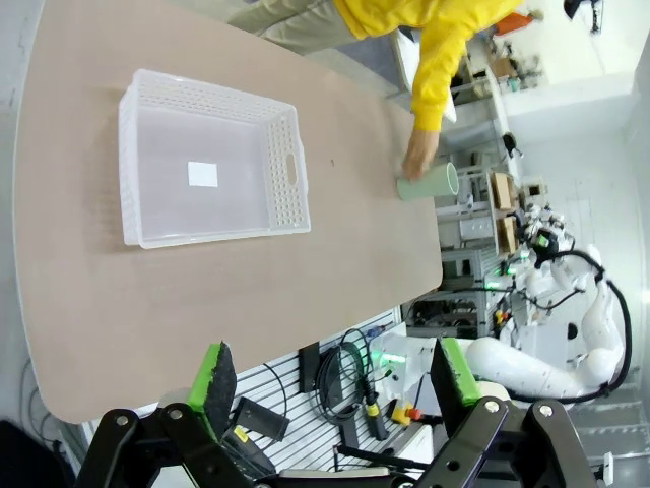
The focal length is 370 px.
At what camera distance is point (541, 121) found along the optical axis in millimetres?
3294

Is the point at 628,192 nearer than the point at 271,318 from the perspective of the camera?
No

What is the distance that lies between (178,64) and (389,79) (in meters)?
2.85

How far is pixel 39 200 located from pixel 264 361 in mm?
411

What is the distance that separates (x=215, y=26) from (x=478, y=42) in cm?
397.0

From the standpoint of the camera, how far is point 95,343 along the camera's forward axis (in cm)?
37.1

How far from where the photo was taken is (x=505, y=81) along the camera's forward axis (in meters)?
3.36

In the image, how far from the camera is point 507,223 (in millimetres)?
2185

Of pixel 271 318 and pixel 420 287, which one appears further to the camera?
pixel 420 287

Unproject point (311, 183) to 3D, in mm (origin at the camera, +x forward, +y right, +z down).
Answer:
(710, -26, -128)

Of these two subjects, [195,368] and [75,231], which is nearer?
[75,231]

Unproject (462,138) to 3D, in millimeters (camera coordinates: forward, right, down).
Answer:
(3970, 1610, -1289)

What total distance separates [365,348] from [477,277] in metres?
1.50

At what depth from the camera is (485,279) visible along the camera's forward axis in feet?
7.47

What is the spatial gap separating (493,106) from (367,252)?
10.896ft

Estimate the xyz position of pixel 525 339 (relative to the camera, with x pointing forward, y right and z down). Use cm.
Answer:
(229.6, 142.6, 63.7)

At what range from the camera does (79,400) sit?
0.34 m

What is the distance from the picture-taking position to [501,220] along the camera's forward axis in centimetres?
217.3

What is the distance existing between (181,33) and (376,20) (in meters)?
0.74

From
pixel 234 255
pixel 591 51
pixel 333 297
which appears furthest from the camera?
pixel 591 51

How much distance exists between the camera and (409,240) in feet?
3.37

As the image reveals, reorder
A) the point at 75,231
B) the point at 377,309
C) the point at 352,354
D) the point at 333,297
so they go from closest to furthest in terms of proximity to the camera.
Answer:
the point at 75,231
the point at 333,297
the point at 377,309
the point at 352,354

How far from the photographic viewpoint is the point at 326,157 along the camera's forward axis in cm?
75.6
